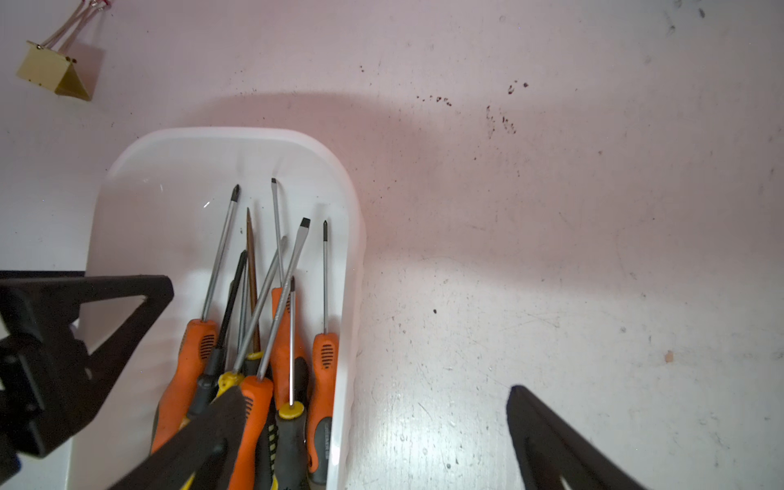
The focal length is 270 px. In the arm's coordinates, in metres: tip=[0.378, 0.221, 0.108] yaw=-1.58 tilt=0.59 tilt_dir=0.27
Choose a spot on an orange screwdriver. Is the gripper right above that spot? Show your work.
Orange screwdriver: at (199, 335)
Where the gripper would land: (409, 339)
Offset right in the picture ≈ -0.150 m
Offset up in the picture ≈ -0.001 m
Picture right, in the arm's axes = (cos(yaw), sin(yaw)) = (cos(-1.58), sin(-1.58)) = (-0.009, -1.000)
Picture up, in the arm's axes = (-sin(yaw), cos(yaw)) = (1.000, -0.009)
Move = offset right · picture right + offset up · picture up = -0.150 · (-0.009, -1.000) + (-0.001) · (1.000, -0.009) = (0.000, 0.150) m
New position = tip + move = (0.378, 0.221) + (0.000, 0.150) = (0.378, 0.371) m
Distance to move = √(0.000² + 0.150²) = 0.150 m
Lined up (within 0.02 m)? 0.150 ≥ 0.02, so no
